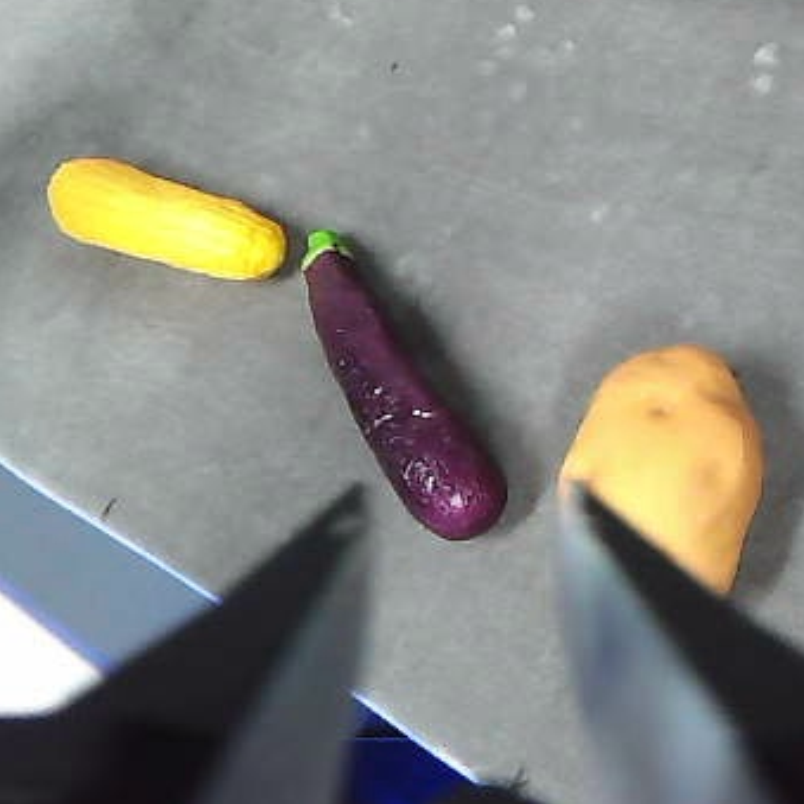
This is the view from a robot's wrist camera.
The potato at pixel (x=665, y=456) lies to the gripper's right.
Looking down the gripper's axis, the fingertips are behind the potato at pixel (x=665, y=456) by 18.4 centimeters.
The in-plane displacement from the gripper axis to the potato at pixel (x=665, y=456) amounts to 6.3 centimeters right and 9.6 centimeters down.
